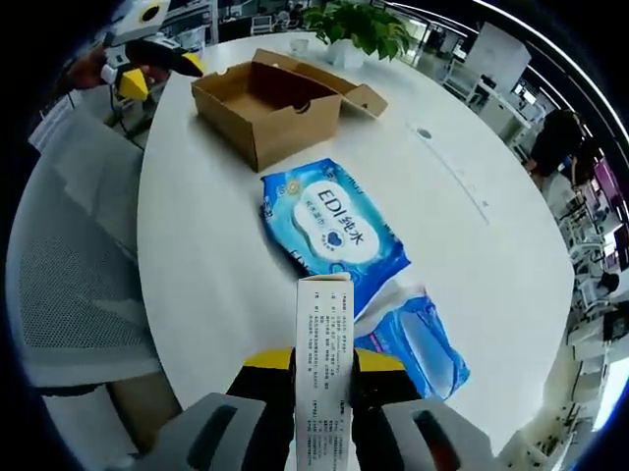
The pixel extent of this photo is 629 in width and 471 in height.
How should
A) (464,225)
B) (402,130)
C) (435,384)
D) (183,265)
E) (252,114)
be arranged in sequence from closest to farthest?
1. (435,384)
2. (183,265)
3. (464,225)
4. (252,114)
5. (402,130)

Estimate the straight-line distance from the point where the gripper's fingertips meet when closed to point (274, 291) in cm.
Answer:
11.2

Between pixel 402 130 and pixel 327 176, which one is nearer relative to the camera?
pixel 327 176

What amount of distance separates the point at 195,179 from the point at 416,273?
0.347 m

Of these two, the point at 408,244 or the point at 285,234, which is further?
the point at 408,244

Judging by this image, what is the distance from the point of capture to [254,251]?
232mm

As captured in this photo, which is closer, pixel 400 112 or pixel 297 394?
pixel 297 394

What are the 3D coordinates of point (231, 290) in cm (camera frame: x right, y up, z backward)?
(-10.2, -4.3, -21.1)

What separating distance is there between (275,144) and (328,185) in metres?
0.100

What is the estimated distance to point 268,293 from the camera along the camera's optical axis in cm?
21.7

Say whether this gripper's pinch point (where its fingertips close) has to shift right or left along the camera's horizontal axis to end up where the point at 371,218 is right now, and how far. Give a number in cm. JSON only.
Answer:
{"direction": "right", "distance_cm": 4.4}

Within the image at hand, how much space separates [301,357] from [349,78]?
704mm

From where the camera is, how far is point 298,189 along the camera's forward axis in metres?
0.231

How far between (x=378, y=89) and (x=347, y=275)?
63.2cm

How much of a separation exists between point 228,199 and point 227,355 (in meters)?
0.196

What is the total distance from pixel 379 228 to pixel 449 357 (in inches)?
6.30

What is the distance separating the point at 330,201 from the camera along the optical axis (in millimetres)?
231

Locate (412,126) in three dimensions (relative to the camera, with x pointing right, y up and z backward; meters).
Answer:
(0.210, 0.301, -0.397)

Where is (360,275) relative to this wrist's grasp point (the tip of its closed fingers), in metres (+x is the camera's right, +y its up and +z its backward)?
(0.025, 0.032, -0.078)

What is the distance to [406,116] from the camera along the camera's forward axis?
0.414 metres

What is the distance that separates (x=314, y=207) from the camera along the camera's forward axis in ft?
0.736

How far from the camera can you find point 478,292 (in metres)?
0.253

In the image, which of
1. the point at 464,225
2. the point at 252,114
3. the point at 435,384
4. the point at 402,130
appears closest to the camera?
the point at 435,384

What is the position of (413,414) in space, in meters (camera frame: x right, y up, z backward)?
(0.030, -0.054, -0.049)

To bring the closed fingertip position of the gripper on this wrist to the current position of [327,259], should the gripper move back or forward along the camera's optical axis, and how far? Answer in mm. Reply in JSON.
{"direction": "forward", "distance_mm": 78}

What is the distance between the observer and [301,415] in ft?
0.251

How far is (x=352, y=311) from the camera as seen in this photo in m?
0.095
